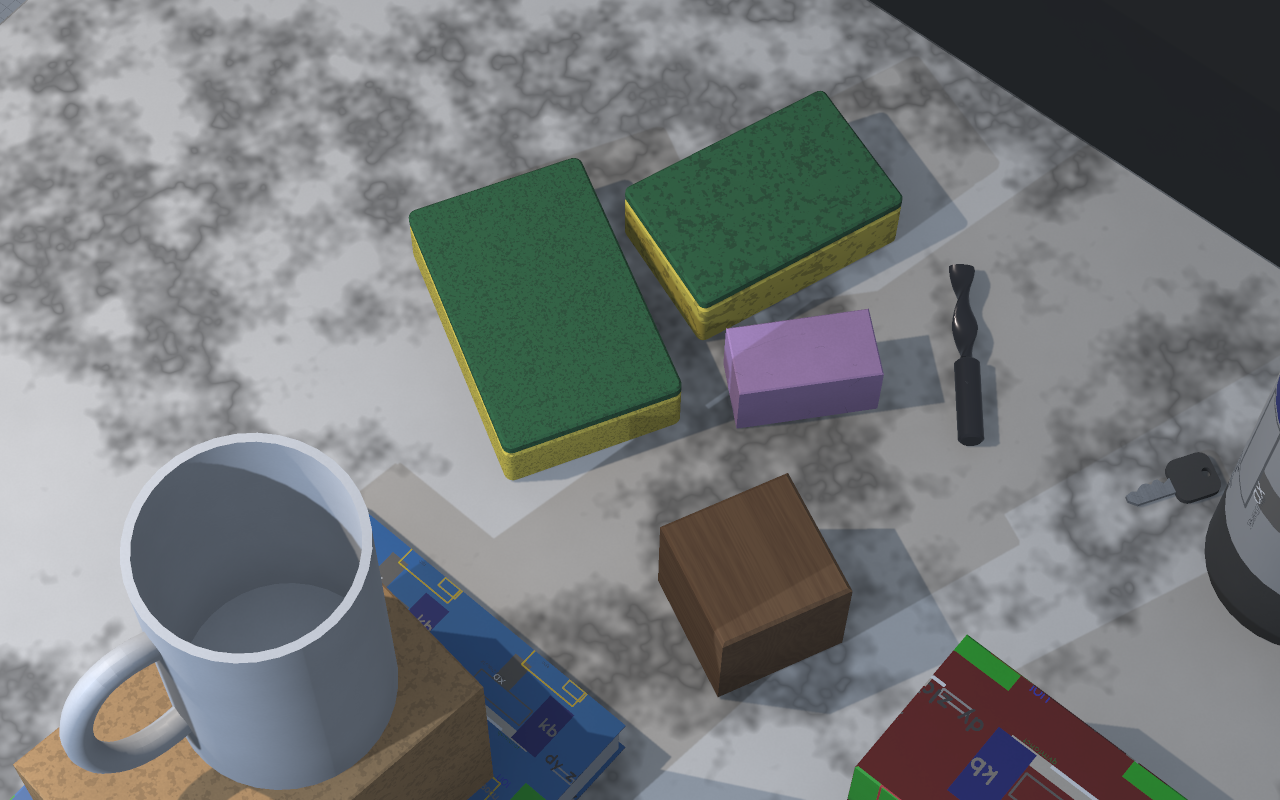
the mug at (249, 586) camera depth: 91.4 centimetres.
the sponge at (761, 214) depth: 108.4 centimetres.
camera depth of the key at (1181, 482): 106.7 centimetres.
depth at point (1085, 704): 102.8 centimetres.
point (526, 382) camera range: 105.2 centimetres.
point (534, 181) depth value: 109.3 centimetres.
